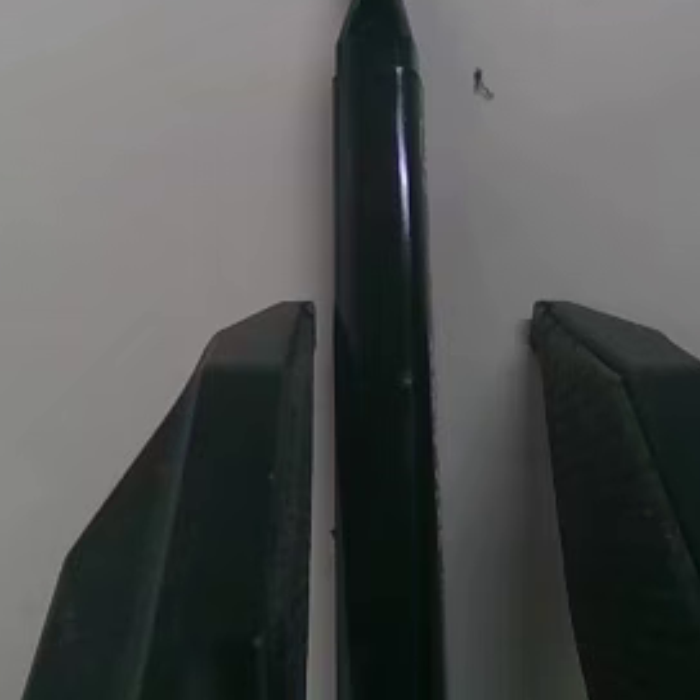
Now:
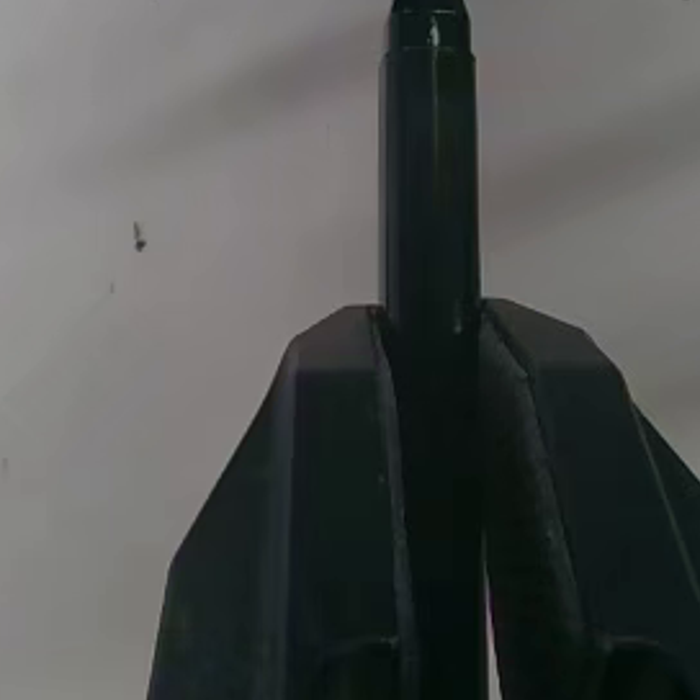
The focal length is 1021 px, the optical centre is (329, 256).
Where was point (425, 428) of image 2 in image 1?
on the gripper
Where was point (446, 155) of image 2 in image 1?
moved
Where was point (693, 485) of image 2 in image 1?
on the gripper
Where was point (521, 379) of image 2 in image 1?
on the gripper
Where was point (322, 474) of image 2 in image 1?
on the gripper
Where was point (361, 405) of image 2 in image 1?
on the gripper
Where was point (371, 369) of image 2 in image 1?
on the gripper
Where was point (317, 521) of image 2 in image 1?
on the gripper
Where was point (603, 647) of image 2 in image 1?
on the gripper
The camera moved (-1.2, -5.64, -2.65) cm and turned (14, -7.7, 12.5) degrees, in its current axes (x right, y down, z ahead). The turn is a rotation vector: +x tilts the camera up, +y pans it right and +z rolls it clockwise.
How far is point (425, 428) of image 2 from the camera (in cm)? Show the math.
Same point in image 1: it moves with the camera, so can't triangulate
Depth ≈ 8.6 cm
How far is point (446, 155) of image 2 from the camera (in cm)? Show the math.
Same point in image 1: it moved, so can't triangulate
Depth ≈ 9.6 cm
